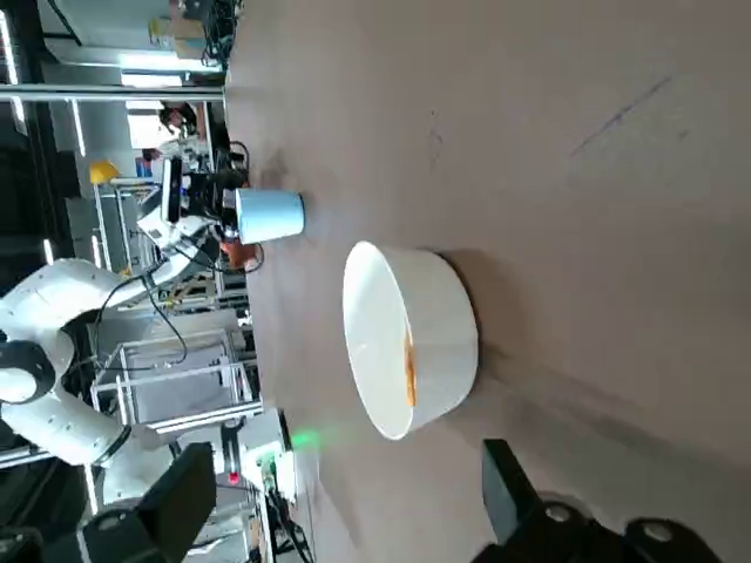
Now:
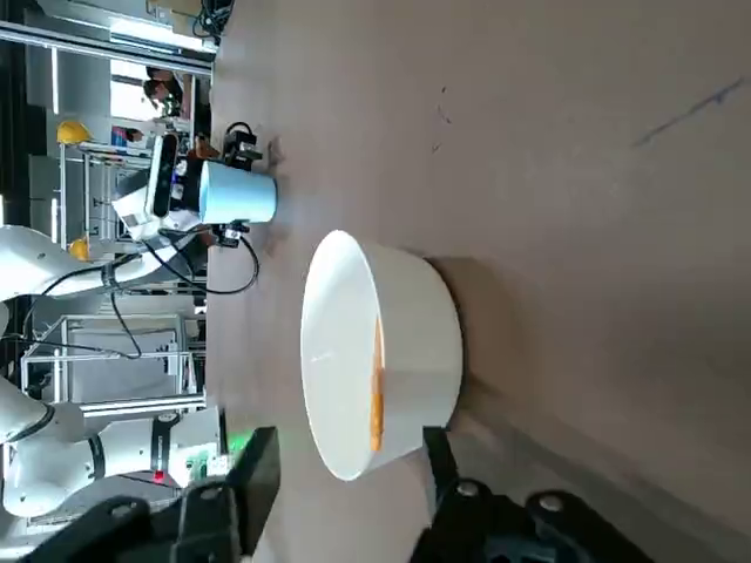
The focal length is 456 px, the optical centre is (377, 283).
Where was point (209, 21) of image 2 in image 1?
[215, 51]
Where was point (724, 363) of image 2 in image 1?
[651, 307]
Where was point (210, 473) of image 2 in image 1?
[278, 469]
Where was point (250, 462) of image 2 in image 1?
on the gripper
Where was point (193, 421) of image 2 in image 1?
[256, 424]
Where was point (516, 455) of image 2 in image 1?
[528, 402]
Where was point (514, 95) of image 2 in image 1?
[487, 114]
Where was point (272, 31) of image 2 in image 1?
[276, 57]
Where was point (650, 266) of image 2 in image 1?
[597, 243]
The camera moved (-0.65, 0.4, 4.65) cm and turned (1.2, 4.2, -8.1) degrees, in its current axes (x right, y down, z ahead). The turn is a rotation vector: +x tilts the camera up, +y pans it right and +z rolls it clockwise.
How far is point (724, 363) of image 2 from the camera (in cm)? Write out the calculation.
In image 1: (651, 307)
Lens distortion: small
With the camera's turn undone = (651, 307) rotated by (-1.2, -4.2, 8.1) degrees = (602, 350)
Disparity in x = 602 - 724 = -122 px
Pixels from centre = 602 - 377 = 225 px
Depth = (focal length · move right - pixels from centre · move ahead) / disparity = (456 · (-0.65) - 225 · 4.65) / (-122) = (-296.4 - 1046.25) / (-122) = -1342.65 / (-122) = 11.0 cm
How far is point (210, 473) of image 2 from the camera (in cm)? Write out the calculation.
In image 1: (278, 469)
Lens distortion: small
With the camera's turn undone = (278, 469) rotated by (-1.2, -4.2, 8.1) degrees = (215, 466)
Disparity in y = 466 - 473 = -7 px, too small to triangulate
Depth ≈ 98.2 cm
